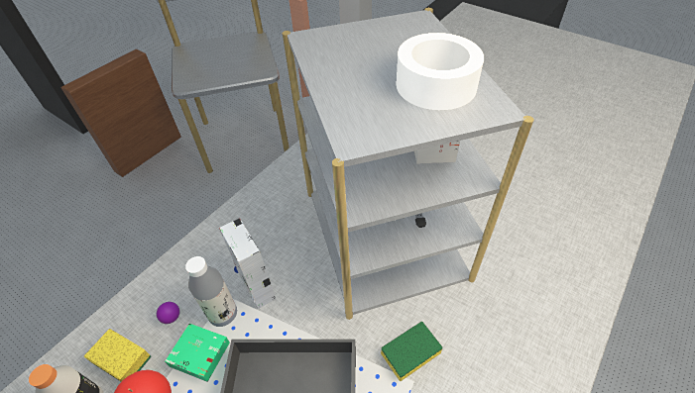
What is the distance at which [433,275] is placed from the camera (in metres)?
0.839

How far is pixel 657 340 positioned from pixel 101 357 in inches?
66.32

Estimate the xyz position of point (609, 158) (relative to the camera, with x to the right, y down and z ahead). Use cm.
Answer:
(65.1, -9.3, 104.6)

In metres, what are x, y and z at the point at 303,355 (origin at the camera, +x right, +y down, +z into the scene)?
(-0.075, 0.278, 0.753)

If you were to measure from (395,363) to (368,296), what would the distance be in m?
0.140

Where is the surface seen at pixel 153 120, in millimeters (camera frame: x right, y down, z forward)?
(-928, -365, 2084)

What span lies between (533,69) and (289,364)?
111.5 cm

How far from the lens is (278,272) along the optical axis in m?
0.870

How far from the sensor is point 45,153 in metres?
2.222

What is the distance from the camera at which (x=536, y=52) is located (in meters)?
1.370

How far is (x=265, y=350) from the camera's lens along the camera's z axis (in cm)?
75.4

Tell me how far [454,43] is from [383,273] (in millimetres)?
458

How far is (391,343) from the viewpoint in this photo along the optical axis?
0.738 m

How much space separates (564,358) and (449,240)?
0.940 ft

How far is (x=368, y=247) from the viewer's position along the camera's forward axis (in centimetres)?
73.2

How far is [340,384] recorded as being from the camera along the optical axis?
0.719 metres

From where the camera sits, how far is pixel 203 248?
36.03 inches

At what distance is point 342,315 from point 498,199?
358 millimetres
